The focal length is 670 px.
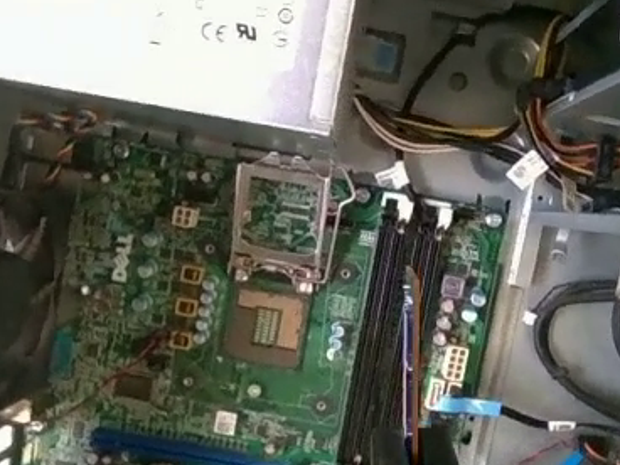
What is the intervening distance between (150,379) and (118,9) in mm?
214

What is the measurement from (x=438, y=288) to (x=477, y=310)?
26 mm

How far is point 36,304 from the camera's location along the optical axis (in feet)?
0.997

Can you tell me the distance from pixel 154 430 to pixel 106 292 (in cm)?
8.1

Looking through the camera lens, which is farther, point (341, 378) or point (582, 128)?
point (341, 378)

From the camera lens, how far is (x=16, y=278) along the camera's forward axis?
11.13 inches

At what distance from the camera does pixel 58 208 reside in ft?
1.005

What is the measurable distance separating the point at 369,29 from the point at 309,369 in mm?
188

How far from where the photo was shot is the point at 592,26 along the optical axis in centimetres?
26.0

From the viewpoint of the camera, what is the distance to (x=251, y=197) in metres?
0.363

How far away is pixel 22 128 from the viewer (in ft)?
1.004

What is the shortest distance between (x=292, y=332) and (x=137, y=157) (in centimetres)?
12.5

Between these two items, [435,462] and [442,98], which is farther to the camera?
[442,98]

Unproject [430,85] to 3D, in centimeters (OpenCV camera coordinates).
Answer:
(6.6, -8.0, 36.2)

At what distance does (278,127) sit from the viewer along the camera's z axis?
8.69 inches

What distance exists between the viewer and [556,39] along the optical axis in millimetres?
317

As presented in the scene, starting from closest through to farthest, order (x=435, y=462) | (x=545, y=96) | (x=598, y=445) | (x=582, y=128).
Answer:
(x=435, y=462)
(x=545, y=96)
(x=582, y=128)
(x=598, y=445)

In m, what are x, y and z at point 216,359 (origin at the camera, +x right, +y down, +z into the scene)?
(-0.051, 0.070, 0.368)

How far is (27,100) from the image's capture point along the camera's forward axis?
0.295 metres

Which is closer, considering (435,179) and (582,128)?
(582,128)

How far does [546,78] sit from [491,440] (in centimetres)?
20.5

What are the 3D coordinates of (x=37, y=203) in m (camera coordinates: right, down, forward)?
(-0.113, -0.012, 0.288)

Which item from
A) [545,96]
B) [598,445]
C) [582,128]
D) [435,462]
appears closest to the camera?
[435,462]
